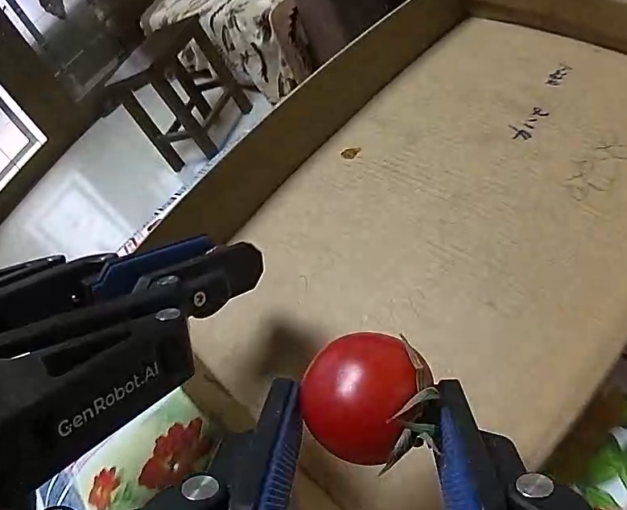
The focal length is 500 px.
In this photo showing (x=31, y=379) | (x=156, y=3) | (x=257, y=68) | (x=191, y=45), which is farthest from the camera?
(x=156, y=3)

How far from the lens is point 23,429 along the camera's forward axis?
86mm

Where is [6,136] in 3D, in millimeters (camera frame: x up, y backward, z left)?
(709, -2512, 1863)

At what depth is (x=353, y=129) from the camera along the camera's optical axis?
0.29 meters

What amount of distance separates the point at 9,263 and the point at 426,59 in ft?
8.60

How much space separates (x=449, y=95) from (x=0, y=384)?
0.870 ft

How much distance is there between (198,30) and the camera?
167.8 cm

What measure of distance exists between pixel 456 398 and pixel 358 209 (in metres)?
0.15

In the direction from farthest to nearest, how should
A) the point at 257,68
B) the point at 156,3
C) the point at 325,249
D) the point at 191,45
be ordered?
1. the point at 156,3
2. the point at 191,45
3. the point at 257,68
4. the point at 325,249

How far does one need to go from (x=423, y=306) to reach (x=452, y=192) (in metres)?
0.06

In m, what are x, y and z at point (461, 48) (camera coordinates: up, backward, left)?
(0.137, -0.298, -0.095)

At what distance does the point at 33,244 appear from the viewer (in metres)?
2.27

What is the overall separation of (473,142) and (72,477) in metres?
0.28

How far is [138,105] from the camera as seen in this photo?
1706 millimetres

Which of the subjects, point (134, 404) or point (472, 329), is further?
point (472, 329)

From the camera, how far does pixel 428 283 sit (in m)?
0.21

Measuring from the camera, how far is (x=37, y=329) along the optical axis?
0.383ft

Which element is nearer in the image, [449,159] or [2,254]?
[449,159]

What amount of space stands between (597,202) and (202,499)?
19.8cm

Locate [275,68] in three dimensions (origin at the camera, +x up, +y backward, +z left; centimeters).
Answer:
(67.3, -171.5, 14.6)

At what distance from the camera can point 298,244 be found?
0.831ft

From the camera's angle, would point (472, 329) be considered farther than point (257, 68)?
No

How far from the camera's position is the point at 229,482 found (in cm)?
8.2
